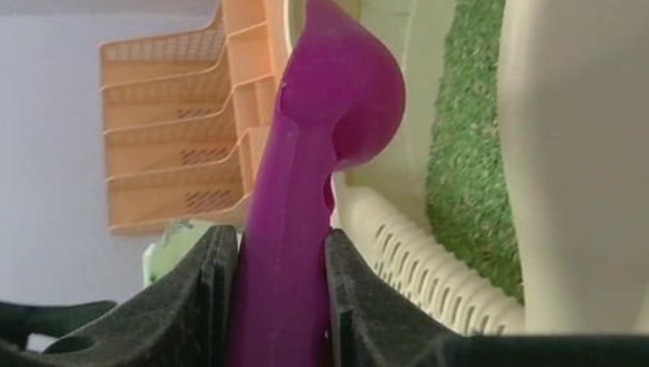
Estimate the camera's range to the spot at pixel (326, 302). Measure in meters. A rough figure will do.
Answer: about 0.12 m
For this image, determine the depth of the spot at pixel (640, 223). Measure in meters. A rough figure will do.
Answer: about 0.19 m
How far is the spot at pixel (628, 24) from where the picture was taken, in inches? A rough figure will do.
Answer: about 7 in
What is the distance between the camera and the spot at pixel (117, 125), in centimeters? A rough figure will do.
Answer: about 97 cm
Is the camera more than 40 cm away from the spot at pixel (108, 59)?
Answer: yes
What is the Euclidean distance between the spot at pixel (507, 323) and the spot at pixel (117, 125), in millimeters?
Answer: about 843 mm
